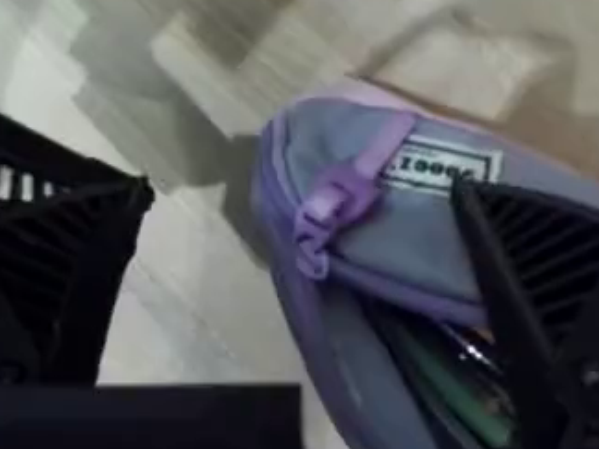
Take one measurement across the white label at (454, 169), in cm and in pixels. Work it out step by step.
Physical span ≈ 3.6 cm
Edge pixels: (393, 159), (499, 177)
Apparent span = √((499 − 393)² + (177 − 159)²) = 108 px
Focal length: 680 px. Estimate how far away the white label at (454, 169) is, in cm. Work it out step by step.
Distance = focal length × physical span ÷ apparent span = 680 × 3.6 ÷ 108 = 22.7 cm
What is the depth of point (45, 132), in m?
0.33
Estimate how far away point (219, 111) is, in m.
0.29
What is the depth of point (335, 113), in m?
0.24
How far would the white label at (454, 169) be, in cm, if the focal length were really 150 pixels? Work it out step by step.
Distance = focal length × physical span ÷ apparent span = 150 × 3.6 ÷ 108 = 5.0 cm
